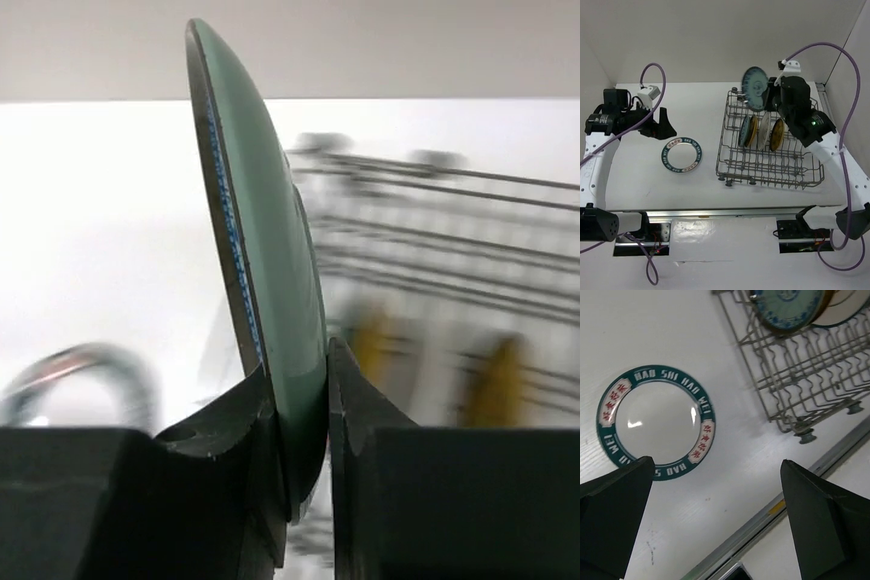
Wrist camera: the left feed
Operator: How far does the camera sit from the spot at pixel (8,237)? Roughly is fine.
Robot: 69 cm from the camera.
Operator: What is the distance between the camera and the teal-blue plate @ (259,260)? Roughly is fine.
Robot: 11 cm or so.
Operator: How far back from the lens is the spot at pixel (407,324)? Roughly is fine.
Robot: I'd estimate 49 cm.
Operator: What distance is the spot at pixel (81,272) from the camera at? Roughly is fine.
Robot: Approximately 63 cm.
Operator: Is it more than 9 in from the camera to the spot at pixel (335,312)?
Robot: Yes
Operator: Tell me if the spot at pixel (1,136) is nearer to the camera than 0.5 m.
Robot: No
